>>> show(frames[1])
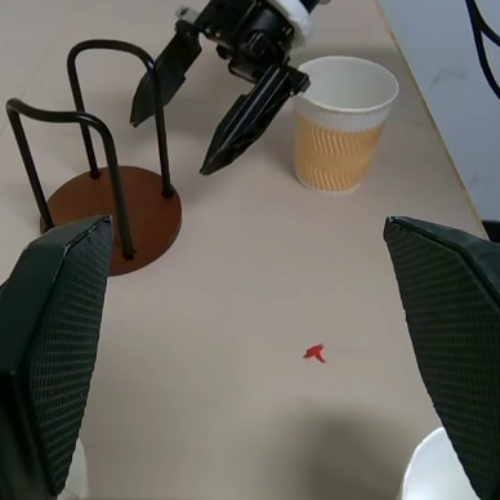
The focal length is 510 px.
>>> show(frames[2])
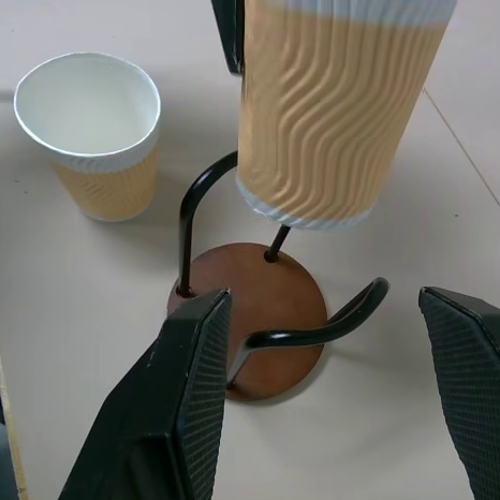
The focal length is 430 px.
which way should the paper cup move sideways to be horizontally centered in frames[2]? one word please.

right

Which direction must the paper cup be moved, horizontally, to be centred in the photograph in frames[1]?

left

